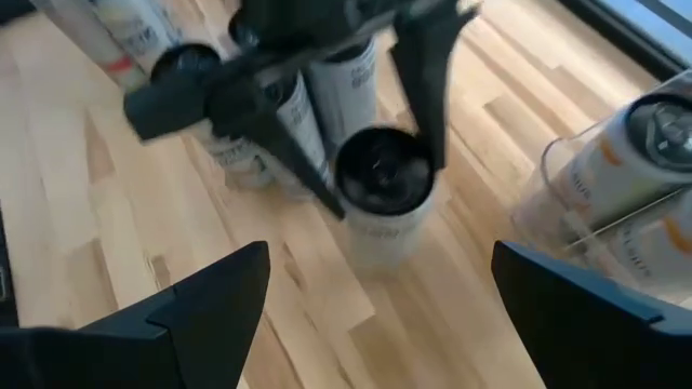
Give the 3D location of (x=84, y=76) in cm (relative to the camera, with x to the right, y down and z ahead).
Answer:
(-36.6, -16.1, 47.4)

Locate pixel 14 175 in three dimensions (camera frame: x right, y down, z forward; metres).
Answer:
(-0.408, -0.023, 0.419)

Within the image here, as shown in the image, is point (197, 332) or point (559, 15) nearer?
point (197, 332)

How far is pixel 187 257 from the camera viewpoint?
36.1cm

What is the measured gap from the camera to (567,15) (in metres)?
0.45

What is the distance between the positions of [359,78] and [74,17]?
0.33 metres

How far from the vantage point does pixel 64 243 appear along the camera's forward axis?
1.243 feet

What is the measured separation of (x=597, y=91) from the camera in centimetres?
39.8

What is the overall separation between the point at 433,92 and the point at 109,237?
1.239 feet

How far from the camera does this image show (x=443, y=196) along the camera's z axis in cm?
36.5

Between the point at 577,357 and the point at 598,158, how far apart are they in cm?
20.1

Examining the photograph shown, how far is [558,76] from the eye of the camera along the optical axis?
41.1 cm

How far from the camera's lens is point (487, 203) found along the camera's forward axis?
0.36m

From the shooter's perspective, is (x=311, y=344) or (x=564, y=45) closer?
(x=311, y=344)

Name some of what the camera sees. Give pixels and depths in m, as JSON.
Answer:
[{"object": "table", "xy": [335, 281], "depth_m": 0.340}]

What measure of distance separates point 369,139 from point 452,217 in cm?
19.5

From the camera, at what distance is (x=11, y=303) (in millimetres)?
354

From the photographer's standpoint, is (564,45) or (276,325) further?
(564,45)
